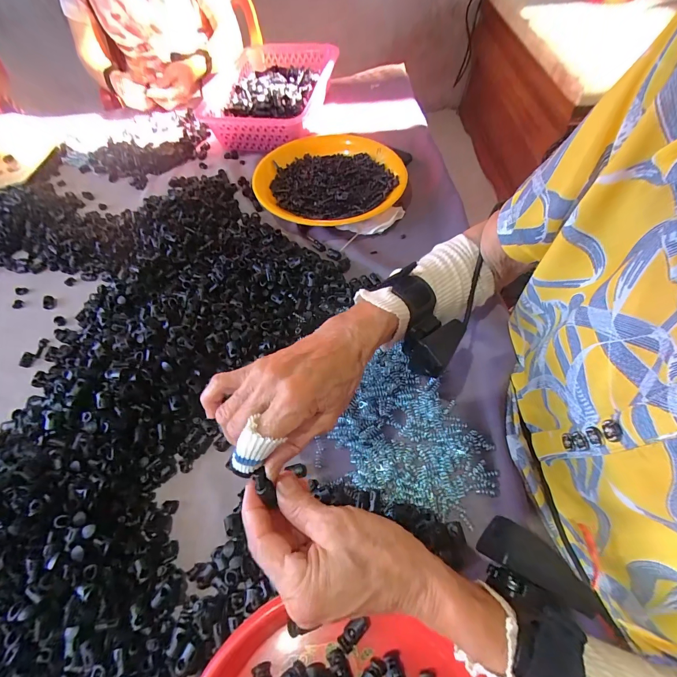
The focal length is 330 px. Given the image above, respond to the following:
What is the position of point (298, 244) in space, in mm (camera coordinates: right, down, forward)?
(-62, -145, 506)

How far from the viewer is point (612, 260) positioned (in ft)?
0.763

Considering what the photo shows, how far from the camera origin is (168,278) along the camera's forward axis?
0.471 meters

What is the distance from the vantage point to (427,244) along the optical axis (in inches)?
19.98

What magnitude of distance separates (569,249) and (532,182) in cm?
6.2

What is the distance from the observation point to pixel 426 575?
189 mm

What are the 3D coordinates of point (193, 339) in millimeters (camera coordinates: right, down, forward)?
(-169, 1, 382)

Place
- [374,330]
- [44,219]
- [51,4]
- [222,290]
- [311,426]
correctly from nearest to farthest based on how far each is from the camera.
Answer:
1. [311,426]
2. [374,330]
3. [222,290]
4. [44,219]
5. [51,4]

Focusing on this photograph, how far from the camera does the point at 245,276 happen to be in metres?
0.459

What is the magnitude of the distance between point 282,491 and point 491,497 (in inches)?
8.51

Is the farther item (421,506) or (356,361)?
(421,506)

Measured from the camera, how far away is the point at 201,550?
0.320 m

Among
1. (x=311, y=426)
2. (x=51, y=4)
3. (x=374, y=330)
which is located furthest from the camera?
(x=51, y=4)

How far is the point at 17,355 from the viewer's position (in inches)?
17.84

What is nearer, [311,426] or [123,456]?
[311,426]

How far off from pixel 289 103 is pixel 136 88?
36.6cm

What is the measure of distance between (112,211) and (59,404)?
0.400 metres

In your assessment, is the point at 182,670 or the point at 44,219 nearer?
the point at 182,670

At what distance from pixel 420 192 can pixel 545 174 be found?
0.317 meters

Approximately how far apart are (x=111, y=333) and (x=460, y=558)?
45.3 centimetres

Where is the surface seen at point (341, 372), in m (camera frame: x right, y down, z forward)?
(0.002, 0.024, 0.232)

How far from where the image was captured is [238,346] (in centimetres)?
38.3

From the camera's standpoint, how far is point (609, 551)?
0.247 meters
